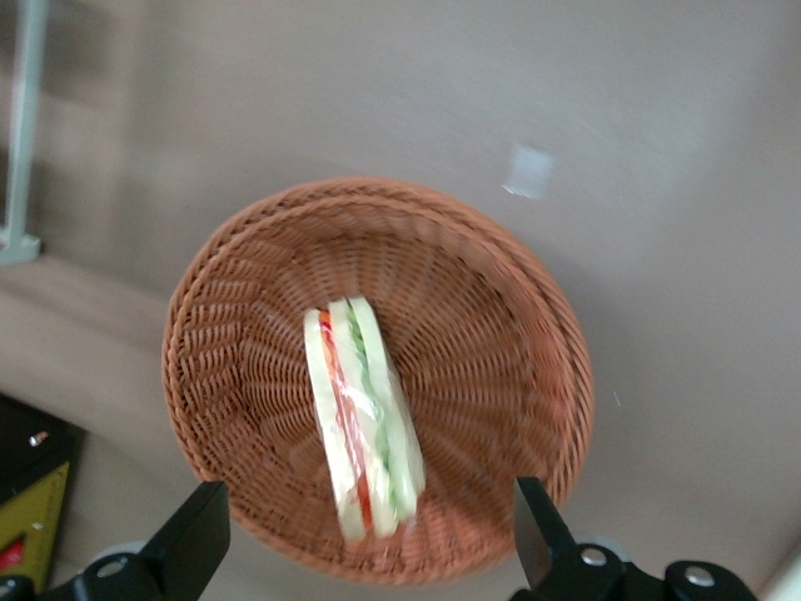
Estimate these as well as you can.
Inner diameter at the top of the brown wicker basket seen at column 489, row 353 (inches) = 11
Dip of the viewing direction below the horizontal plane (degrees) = 74
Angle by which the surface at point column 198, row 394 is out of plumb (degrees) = 28
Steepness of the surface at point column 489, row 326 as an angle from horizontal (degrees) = 3
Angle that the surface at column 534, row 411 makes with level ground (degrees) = 60
